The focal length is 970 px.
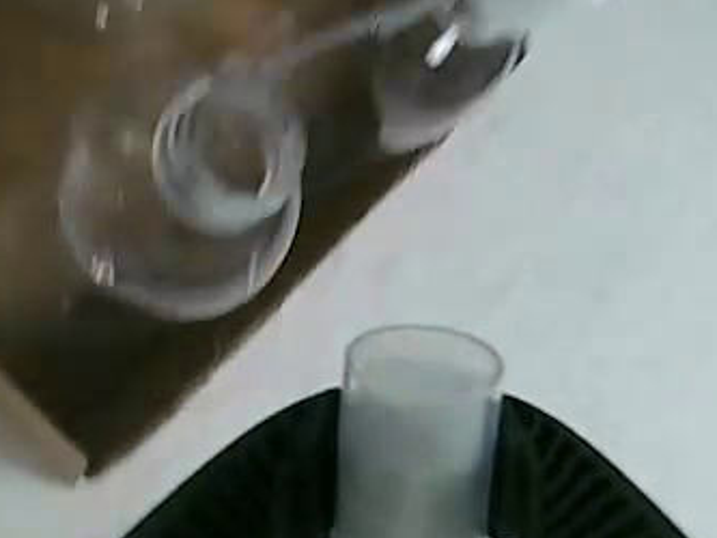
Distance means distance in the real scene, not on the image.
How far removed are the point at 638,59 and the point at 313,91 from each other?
0.144 metres

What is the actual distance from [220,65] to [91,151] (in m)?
0.046

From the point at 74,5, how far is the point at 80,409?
107mm

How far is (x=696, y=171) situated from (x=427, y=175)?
126 mm

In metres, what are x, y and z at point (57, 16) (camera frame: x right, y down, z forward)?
(-0.078, -0.066, 0.270)

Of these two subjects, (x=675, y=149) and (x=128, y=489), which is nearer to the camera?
(x=128, y=489)

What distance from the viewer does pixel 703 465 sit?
0.346 metres

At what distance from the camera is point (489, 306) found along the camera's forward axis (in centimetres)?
31.6

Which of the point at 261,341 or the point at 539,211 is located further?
the point at 539,211

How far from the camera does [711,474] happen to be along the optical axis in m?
0.347

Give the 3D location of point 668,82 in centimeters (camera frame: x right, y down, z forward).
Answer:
(12.2, -7.4, 37.7)

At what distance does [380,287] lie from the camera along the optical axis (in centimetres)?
29.9

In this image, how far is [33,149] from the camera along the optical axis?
0.261 meters

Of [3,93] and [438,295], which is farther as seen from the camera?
[438,295]

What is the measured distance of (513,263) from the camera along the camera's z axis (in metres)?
0.325

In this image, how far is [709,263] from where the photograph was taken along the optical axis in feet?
1.210

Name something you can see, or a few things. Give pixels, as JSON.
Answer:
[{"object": "uncapped bottle", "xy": [207, 173]}]

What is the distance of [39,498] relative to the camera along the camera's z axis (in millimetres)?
244
